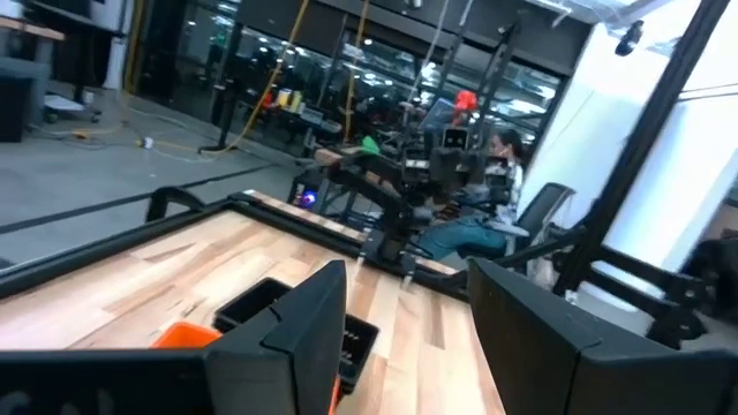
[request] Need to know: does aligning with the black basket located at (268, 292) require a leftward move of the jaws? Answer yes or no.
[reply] yes
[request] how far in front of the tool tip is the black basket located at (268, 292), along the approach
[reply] 304 millimeters
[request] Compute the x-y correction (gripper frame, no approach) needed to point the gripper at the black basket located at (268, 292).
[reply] left: 141 millimeters and down: 196 millimeters
